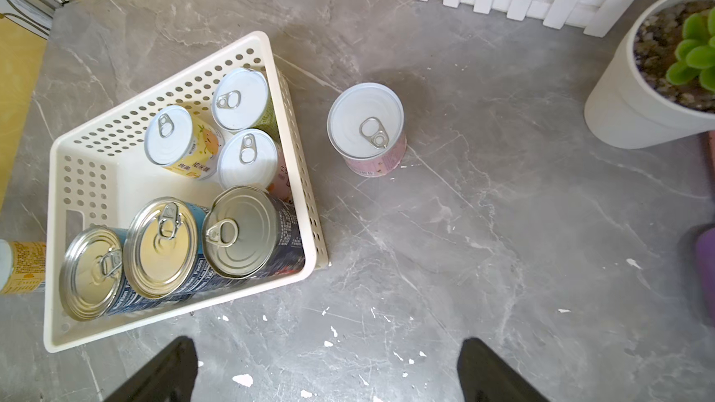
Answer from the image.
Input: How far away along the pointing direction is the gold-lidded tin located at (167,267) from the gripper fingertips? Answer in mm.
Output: 134 millimeters
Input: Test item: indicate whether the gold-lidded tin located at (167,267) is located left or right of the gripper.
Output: left
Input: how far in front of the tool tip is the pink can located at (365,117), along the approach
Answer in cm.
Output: 21.6 centimeters
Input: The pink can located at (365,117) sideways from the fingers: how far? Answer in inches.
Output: 1.7 inches to the right
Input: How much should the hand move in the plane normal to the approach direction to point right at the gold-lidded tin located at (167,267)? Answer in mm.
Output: 138 millimeters to the left, 82 millimeters down
